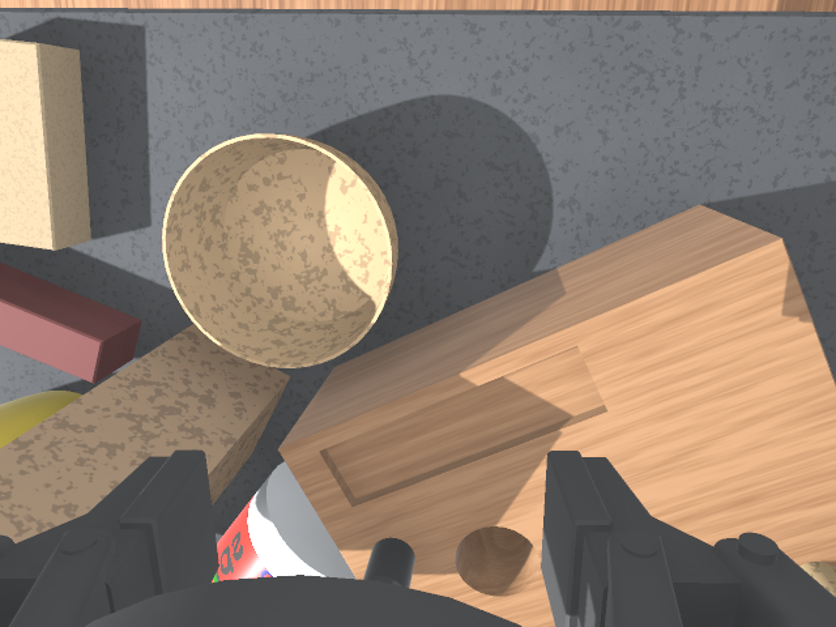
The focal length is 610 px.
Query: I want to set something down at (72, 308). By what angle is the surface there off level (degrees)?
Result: 90
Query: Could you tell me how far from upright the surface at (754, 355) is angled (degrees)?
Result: 90
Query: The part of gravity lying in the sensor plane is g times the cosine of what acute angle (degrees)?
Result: 71
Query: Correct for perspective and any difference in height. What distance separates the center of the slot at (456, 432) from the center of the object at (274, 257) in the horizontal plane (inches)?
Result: 3.3
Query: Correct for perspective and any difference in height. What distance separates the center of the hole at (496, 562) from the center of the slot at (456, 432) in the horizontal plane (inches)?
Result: 2.0
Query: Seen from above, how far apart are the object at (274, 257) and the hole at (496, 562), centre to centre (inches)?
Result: 5.0
